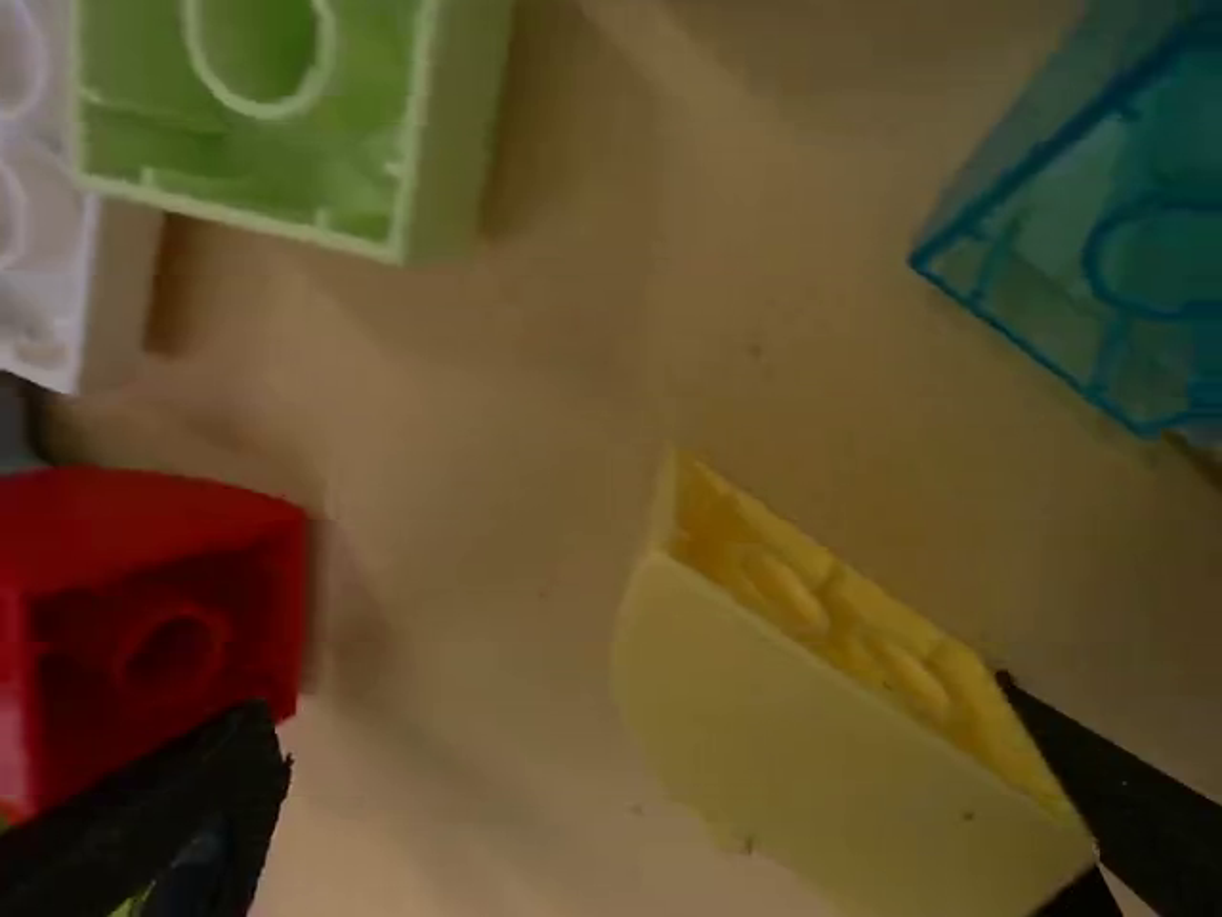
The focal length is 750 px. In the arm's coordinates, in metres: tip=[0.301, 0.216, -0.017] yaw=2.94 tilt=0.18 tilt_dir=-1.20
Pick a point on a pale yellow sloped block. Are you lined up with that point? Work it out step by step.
Pale yellow sloped block: at (821, 734)
Spot straight below the gripper: (636, 697)
Offset right in the picture ≈ 0.020 m
Offset up in the picture ≈ 0.017 m, ignoring height (the point only appears below the landing spot because of the viewpoint)
Picture right, in the arm's axes = (cos(yaw), sin(yaw)) = (cos(2.94), sin(2.94)) = (-0.980, 0.200)
Picture up, in the arm's axes = (-sin(yaw), cos(yaw)) = (-0.200, -0.980)
Move = offset right × picture right + offset up × picture up = 0.020 × (-0.980, 0.200) + 0.017 × (-0.200, -0.980) = (-0.023, -0.013) m
Goal = tip + move = (0.301, 0.216) + (-0.023, -0.013) = (0.278, 0.203) m
Length of the move = √((-0.023)² + (-0.013)²) = 0.026 m
Lined up (within 0.02 m)? 0.026 ≥ 0.02, so no
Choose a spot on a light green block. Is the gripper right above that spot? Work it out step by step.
Light green block: at (287, 115)
Spot straight below the gripper: (636, 697)
Offset right in the picture ≈ -0.028 m
Offset up in the picture ≈ 0.071 m
Picture right, in the arm's axes = (cos(yaw), sin(yaw)) = (cos(2.94), sin(2.94)) = (-0.980, 0.200)
Picture up, in the arm's axes = (-sin(yaw), cos(yaw)) = (-0.200, -0.980)
Move = offset right × picture right + offset up × picture up = -0.028 × (-0.980, 0.200) + 0.071 × (-0.200, -0.980) = (0.013, -0.075) m
Goal = tip + move = (0.301, 0.216) + (0.013, -0.075) = (0.314, 0.141) m
Length of the move = √(0.013² + (-0.075)²) = 0.076 m
Lined up (within 0.02 m)? 0.076 ≥ 0.02, so no
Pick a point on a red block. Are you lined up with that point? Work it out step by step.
Red block: at (163, 633)
Spot straight below the gripper: (636, 697)
Offset right in the picture ≈ -0.055 m
Offset up in the picture ≈ 0.016 m
Picture right, in the arm's axes = (cos(yaw), sin(yaw)) = (cos(2.94), sin(2.94)) = (-0.980, 0.200)
Picture up, in the arm's axes = (-sin(yaw), cos(yaw)) = (-0.200, -0.980)
Move = offset right × picture right + offset up × picture up = -0.055 × (-0.980, 0.200) + 0.016 × (-0.200, -0.980) = (0.051, -0.027) m
Goal = tip + move = (0.301, 0.216) + (0.051, -0.027) = (0.352, 0.189) m
Length of the move = √(0.051² + (-0.027)²) = 0.058 m
Lined up (within 0.02 m)? 0.058 ≥ 0.02, so no
